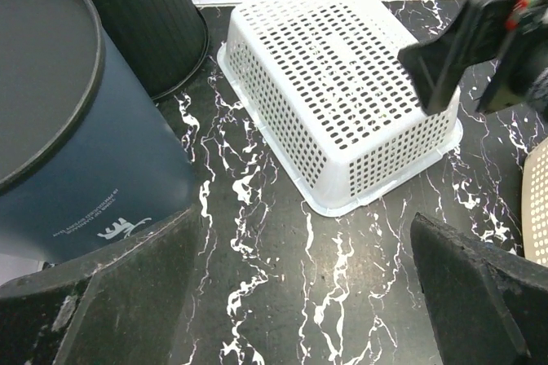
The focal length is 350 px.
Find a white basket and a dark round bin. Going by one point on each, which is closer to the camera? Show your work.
White basket: pixel (319, 79), depth ≈ 44.2 cm
Dark round bin: pixel (81, 173), depth ≈ 27.6 cm
Compare the depths: 27.6 < 44.2
Answer: dark round bin
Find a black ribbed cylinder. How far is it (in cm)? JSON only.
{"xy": [153, 23], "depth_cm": 44.8}
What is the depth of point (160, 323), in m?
0.106
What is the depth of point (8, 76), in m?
0.258
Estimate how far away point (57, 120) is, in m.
0.242
